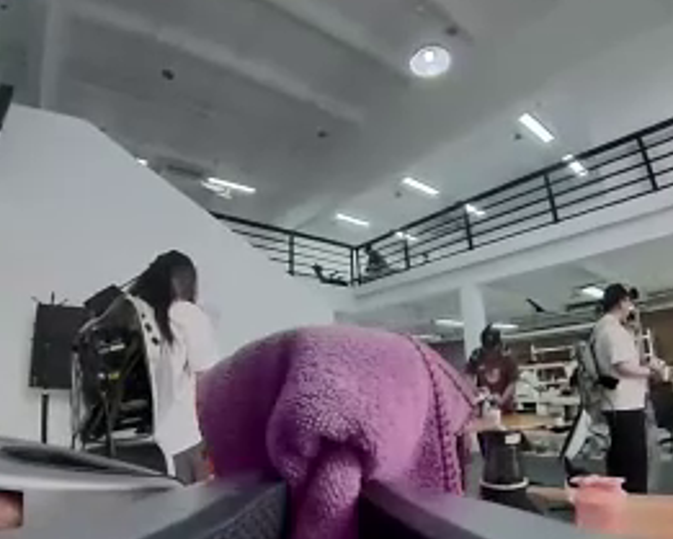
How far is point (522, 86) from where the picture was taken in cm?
500.8

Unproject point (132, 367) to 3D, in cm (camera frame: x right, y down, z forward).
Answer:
(-61.9, 29.6, 107.8)

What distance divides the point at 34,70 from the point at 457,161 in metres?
6.708

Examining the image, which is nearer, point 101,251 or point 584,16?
point 101,251

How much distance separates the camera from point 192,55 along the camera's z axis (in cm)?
533.4

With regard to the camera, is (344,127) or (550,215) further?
(344,127)

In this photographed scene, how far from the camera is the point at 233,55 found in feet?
17.768

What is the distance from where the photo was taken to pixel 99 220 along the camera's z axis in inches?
123.46

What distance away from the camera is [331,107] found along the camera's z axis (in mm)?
6562

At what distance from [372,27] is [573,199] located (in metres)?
3.594

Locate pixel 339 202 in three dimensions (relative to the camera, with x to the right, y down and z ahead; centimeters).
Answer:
(5.4, -142.8, 819.4)

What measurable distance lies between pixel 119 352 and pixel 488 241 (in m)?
4.874

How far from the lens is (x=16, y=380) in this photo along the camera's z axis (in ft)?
7.891

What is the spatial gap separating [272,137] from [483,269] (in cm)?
461.0

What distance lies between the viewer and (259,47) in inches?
209.84

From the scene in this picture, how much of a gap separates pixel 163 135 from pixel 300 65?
118.51 inches

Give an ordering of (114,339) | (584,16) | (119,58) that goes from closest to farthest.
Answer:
1. (114,339)
2. (584,16)
3. (119,58)

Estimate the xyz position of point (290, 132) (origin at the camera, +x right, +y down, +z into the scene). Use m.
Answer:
(-0.864, -2.577, 7.085)

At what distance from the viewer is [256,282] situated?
13.298 feet

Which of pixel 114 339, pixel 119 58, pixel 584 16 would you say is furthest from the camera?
pixel 119 58

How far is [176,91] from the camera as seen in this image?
5936 mm

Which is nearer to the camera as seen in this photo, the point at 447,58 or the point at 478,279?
the point at 447,58

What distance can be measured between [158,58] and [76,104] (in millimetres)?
1932
